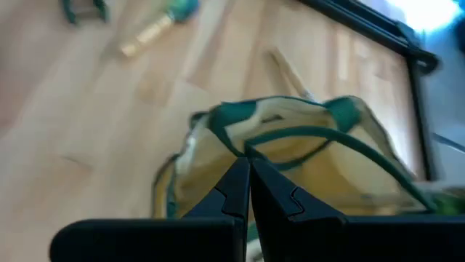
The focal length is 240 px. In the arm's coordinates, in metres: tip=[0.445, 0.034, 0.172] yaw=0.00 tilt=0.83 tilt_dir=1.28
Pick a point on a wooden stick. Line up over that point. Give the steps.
Wooden stick: at (288, 69)
Going straight down, the gripper lands at: (191, 210)
Offset right in the image ≈ 0.138 m
Offset up in the image ≈ 0.218 m
Image right, in the arm's axes = (cos(yaw), sin(yaw)) = (cos(0.00), sin(0.00)) = (1.000, 0.000)
Image up, in the arm's axes = (-sin(yaw), cos(yaw)) = (0.000, 1.000)
Move = offset right · image right + offset up · image up = 0.138 · (1.000, 0.000) + 0.218 · (0.000, 1.000) = (0.138, 0.218) m
Target = tip + move = (0.445, 0.034) + (0.138, 0.218) = (0.583, 0.252) m
Length of the move = √(0.138² + 0.218²) = 0.258 m
Already lined up (within 0.02 m)? 0.258 ≥ 0.02, so no
